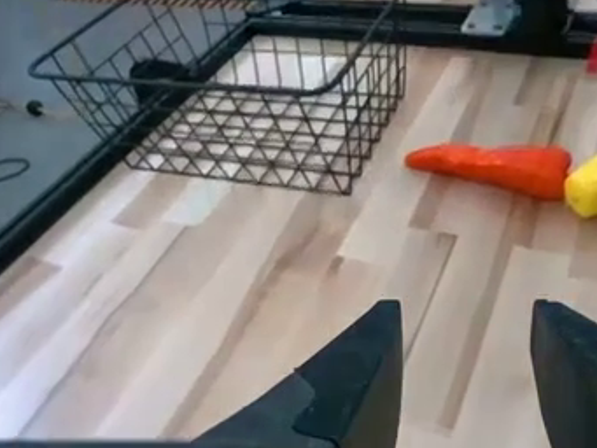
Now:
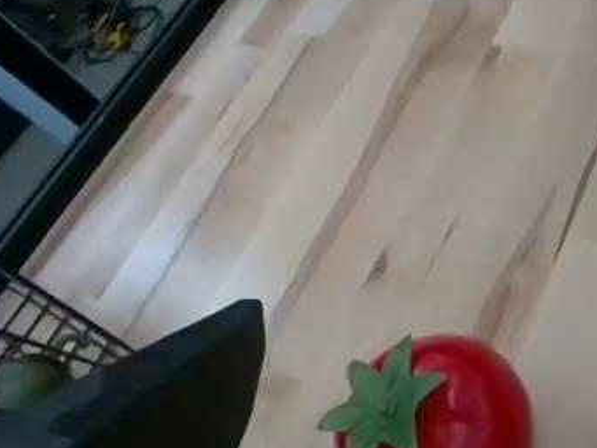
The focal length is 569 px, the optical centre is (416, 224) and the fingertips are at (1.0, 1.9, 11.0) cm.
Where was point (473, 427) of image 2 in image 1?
out of view
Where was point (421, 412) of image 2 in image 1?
out of view
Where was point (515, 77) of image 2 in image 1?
[355, 284]
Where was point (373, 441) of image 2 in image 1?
out of view
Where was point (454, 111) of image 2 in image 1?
[305, 307]
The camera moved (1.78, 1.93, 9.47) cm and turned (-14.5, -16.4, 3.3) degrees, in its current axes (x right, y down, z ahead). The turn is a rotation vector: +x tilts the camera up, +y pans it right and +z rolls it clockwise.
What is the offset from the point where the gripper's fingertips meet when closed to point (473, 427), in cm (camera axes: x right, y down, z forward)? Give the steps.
In image 1: out of view, so can't triangulate
Depth ≈ 17.3 cm
Right of the camera = (x - centre x) * depth / focal length = (473 - 416) * 17.3 / 569 = 1.7 cm
Down from the camera = (y - centre y) * depth / focal length = (427 - 224) * 17.3 / 569 = 6.2 cm
Offset = (right, down, depth) - fingertips = (1.7, 6.2, 17.3) - (1.0, 1.9, 11.0) = (0.7, 4.3, 6.3) cm
Between the fingers? no
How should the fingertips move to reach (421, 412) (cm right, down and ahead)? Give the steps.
In image 1: out of view, so can't triangulate
Depth ≈ 17.6 cm
Right of the camera = (x - centre x) * depth / focal length = (421 - 416) * 17.6 / 569 = 0.2 cm
Down from the camera = (y - centre y) * depth / focal length = (412 - 224) * 17.6 / 569 = 5.8 cm
Offset = (right, down, depth) - fingertips = (0.2, 5.8, 17.6) - (1.0, 1.9, 11.0) = (-0.8, 3.9, 6.6) cm
Between the fingers? no
